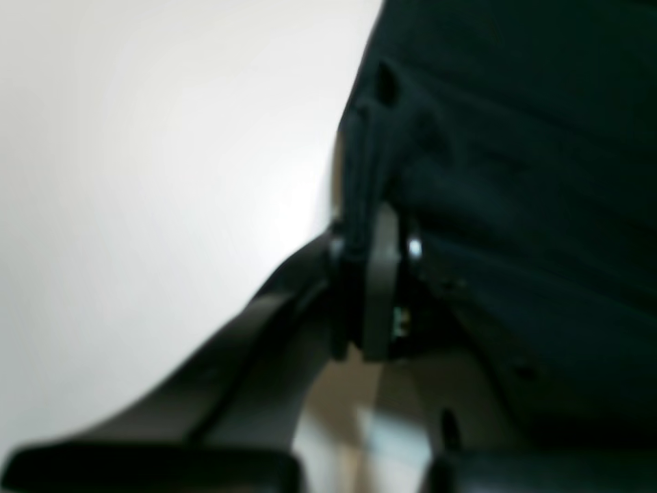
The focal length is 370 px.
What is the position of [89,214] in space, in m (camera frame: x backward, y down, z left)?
(-0.174, -0.014, 0.104)

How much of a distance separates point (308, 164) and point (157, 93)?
0.083 meters

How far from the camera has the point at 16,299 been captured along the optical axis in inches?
6.38

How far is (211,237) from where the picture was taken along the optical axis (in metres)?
0.175

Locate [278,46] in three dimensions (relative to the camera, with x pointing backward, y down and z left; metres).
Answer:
(-0.209, -0.110, 0.027)

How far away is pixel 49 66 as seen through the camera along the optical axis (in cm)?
19.5

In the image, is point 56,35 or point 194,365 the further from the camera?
point 56,35

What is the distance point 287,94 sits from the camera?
200mm

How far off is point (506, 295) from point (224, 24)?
205 mm

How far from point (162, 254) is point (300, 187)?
0.069 meters

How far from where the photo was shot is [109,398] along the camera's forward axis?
153 mm

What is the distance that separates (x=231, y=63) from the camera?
20.3cm

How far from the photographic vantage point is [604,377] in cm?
15.9

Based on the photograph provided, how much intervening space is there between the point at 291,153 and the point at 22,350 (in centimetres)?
13.9

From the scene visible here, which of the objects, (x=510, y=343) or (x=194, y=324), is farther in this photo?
(x=194, y=324)

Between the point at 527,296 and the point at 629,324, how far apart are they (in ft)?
0.177

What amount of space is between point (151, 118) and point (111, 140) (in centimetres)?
2.1

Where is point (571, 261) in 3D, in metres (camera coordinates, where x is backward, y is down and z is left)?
(-0.172, 0.007, -0.120)

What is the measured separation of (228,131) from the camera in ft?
0.627

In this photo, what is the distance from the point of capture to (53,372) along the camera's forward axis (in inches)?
6.11

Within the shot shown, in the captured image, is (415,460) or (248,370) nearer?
(248,370)
